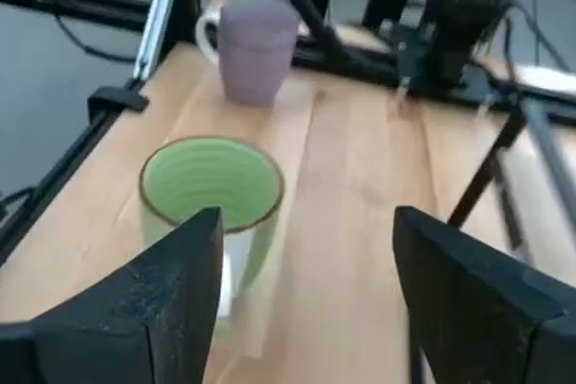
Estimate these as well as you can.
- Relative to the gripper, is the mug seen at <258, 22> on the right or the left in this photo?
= left
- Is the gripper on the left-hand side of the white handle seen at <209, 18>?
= nope
